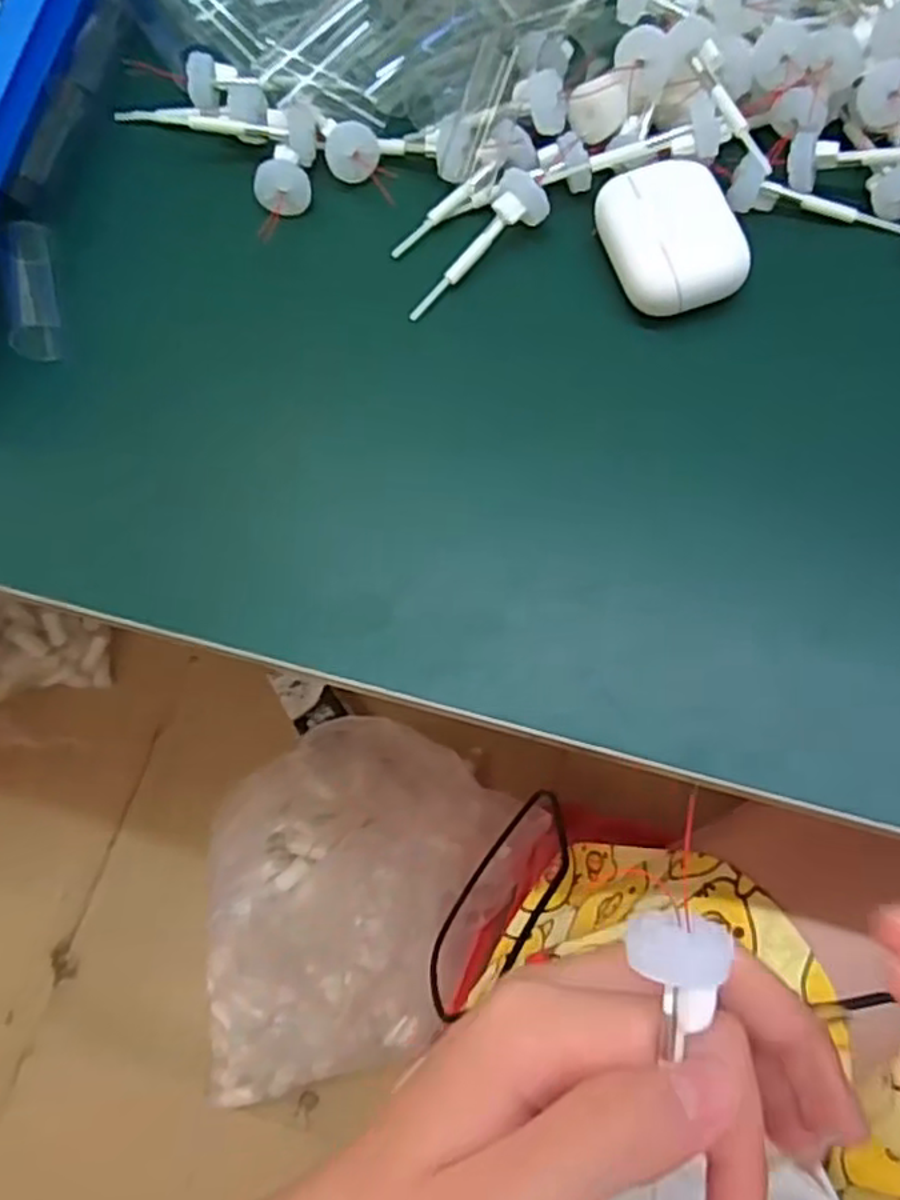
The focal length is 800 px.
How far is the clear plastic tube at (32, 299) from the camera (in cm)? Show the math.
Endpoints: (23, 219), (37, 362)
True span ≈ 5.5 cm
Apparent span = √((37 - 23)² + (362 - 219)²) = 144 px
Distance from the camera = focal length · true span / apparent span = 800 · 5.5 / 144 = 30.6 cm
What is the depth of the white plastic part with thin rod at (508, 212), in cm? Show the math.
Endpoints: (519, 169), (415, 322)
True span ≈ 7.1 cm
Apparent span = √((519 - 415)² + (322 - 169)²) = 185 px
Distance from the camera = focal length · true span / apparent span = 800 · 7.1 / 185 = 30.7 cm
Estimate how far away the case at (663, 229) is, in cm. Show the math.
Endpoints: (639, 167), (702, 308)
True span ≈ 5.6 cm
Apparent span = √((702 - 639)² + (308 - 167)²) = 154 px
Distance from the camera = focal length · true span / apparent span = 800 · 5.6 / 154 = 29.1 cm
